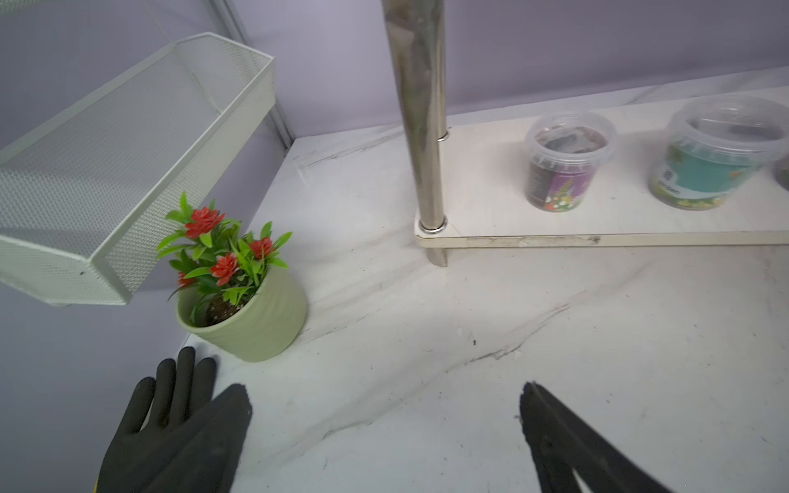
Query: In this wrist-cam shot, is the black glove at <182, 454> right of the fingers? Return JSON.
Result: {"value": false}
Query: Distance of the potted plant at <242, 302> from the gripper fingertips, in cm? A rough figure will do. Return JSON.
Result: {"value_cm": 21}
